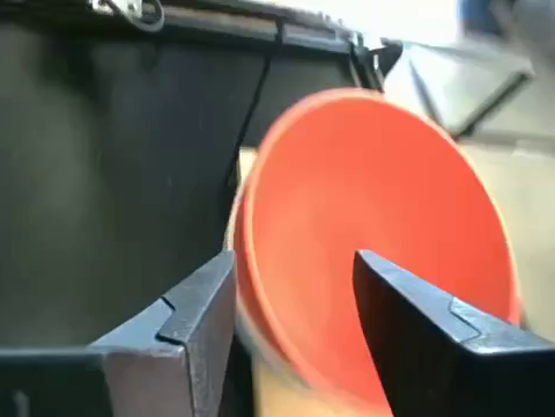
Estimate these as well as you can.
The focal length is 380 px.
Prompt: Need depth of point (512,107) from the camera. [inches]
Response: The depth of point (512,107) is 93 inches.

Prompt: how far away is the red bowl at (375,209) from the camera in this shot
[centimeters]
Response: The range from the camera to the red bowl at (375,209) is 24 centimeters.

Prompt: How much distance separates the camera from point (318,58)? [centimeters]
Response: The distance from the camera to point (318,58) is 53 centimeters.

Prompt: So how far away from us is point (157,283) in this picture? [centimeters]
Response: Relative to the camera, point (157,283) sits at a depth of 31 centimeters.

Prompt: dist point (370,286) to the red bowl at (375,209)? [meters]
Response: The segment joining point (370,286) and the red bowl at (375,209) has a length of 0.15 meters.

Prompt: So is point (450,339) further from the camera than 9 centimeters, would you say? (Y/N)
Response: N

